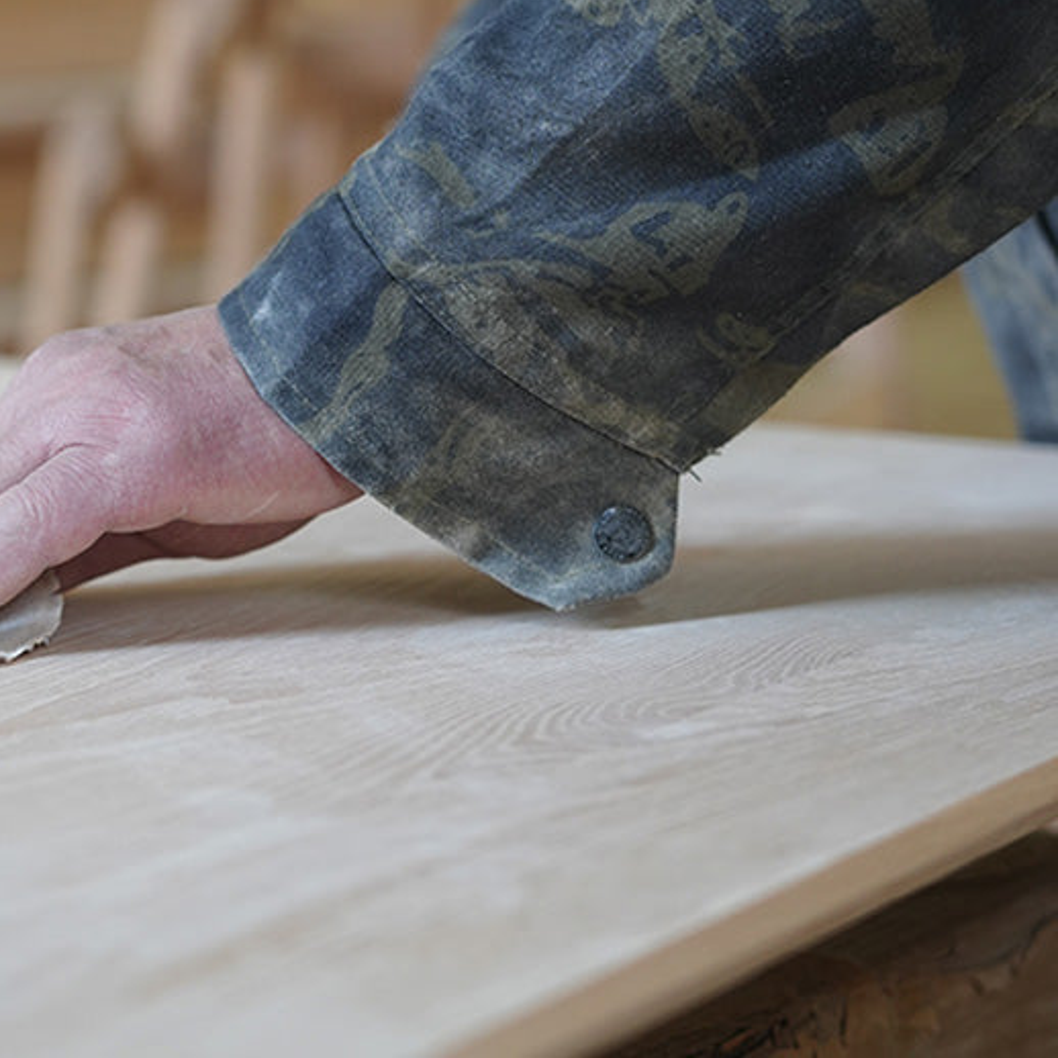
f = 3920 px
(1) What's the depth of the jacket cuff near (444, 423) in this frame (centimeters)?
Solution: 109.1 centimeters.
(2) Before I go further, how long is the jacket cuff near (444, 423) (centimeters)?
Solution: 14.0 centimeters.
